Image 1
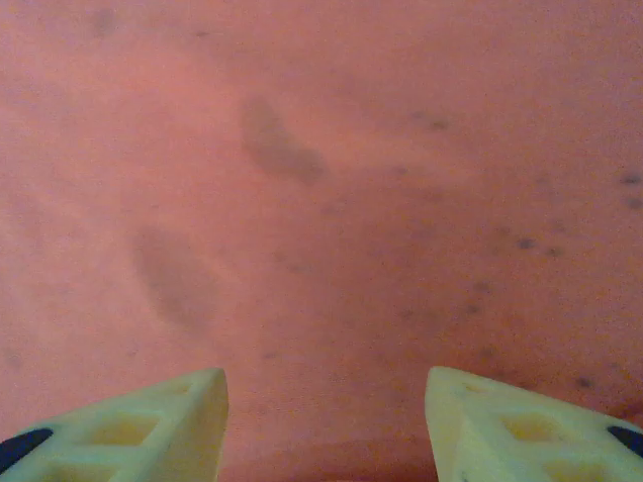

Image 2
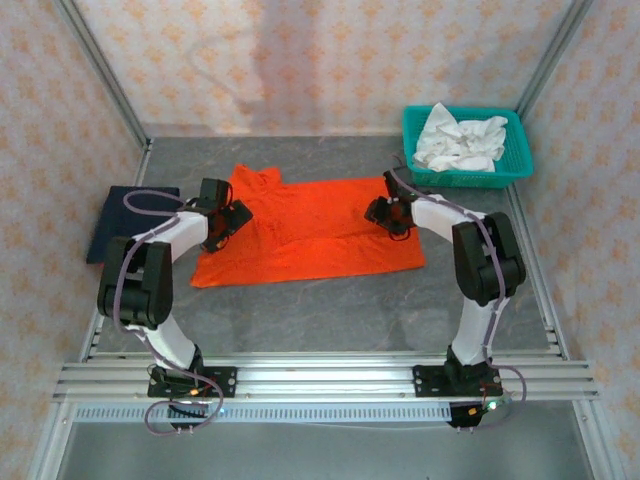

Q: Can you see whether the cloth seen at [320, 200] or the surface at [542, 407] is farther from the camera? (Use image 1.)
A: the cloth seen at [320, 200]
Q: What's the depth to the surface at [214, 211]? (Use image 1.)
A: 12.9 centimetres
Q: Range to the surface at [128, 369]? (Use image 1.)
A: 15.5 centimetres
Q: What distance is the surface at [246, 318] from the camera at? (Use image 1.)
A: 12.9 centimetres
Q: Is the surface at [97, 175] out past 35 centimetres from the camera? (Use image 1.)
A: no
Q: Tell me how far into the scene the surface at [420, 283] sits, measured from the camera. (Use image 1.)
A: 10.6 centimetres
